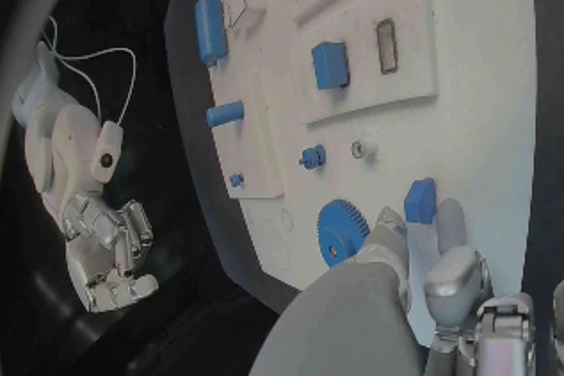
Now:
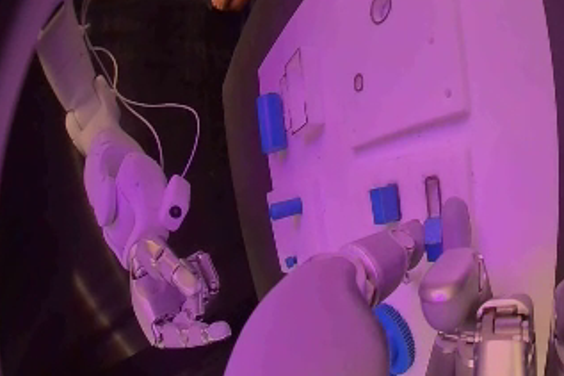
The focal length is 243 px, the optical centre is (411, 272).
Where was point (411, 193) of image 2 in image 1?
[361, 47]
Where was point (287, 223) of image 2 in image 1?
[227, 132]
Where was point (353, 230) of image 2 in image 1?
[297, 114]
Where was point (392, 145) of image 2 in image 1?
[339, 4]
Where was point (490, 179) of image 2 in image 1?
[453, 14]
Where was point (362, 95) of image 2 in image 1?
out of view
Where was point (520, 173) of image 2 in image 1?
[490, 4]
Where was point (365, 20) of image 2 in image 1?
out of view
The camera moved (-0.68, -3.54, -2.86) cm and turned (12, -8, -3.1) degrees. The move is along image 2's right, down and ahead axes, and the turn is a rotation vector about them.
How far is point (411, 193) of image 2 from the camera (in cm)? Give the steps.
In image 1: (361, 47)
Lens distortion: too large to triangulate
Depth ≈ 17.0 cm
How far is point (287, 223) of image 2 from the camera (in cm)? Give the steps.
In image 1: (227, 132)
Lens distortion: too large to triangulate
Depth ≈ 30.7 cm
